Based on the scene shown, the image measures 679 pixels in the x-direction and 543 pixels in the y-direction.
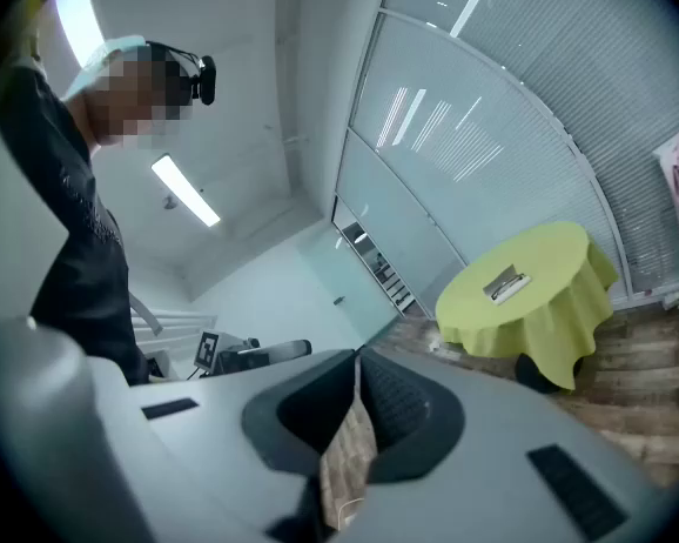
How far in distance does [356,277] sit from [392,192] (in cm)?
188.9

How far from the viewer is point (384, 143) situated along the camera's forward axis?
1269 millimetres

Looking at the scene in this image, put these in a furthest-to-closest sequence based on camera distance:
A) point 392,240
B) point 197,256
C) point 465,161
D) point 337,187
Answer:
point 197,256 → point 337,187 → point 392,240 → point 465,161

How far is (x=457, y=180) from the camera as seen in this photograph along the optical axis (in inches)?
37.62

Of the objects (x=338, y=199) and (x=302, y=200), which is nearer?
(x=338, y=199)

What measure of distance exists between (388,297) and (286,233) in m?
2.286

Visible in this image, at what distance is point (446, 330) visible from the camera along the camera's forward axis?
642mm

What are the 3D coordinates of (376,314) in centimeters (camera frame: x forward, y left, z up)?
(306.8, -65.1, -76.8)

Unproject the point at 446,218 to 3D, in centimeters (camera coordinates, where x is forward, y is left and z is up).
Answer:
(121.5, -84.5, 41.7)

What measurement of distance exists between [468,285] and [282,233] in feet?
10.378

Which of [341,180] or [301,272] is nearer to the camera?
[341,180]

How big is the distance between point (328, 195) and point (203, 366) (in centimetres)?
292.3

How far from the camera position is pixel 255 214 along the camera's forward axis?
3.335 metres

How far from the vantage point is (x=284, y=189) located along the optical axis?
334.9 cm

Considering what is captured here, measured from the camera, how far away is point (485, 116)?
55.2 centimetres

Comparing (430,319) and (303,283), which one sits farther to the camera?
(303,283)

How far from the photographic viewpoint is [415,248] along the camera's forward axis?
1.761 m

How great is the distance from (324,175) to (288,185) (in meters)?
1.122

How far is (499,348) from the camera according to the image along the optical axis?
0.403 m

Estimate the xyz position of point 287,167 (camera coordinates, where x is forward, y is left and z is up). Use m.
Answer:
(2.893, 0.982, 1.884)

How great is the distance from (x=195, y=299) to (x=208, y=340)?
346.2cm

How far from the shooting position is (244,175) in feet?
8.223

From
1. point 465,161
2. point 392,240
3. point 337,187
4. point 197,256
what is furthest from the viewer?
point 197,256
